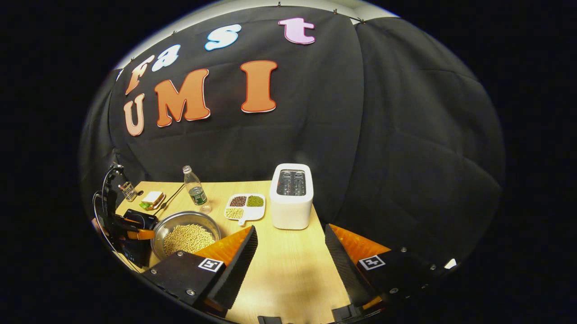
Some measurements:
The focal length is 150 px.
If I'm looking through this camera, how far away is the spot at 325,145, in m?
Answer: Roughly 0.78 m
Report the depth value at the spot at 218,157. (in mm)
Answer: Roughly 716 mm
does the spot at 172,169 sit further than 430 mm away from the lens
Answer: Yes
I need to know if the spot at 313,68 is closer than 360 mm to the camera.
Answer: No
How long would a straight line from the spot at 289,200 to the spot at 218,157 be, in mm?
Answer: Roughly 529 mm
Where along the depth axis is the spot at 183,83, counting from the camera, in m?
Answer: Roughly 0.44 m
